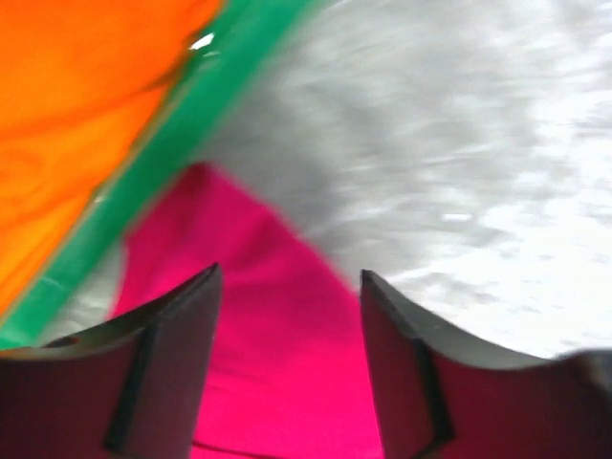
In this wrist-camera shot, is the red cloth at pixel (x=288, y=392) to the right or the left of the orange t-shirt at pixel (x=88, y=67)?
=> Right
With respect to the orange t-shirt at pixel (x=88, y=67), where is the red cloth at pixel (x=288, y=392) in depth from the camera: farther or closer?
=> Farther
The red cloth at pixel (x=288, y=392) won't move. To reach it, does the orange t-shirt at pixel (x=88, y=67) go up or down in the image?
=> Down
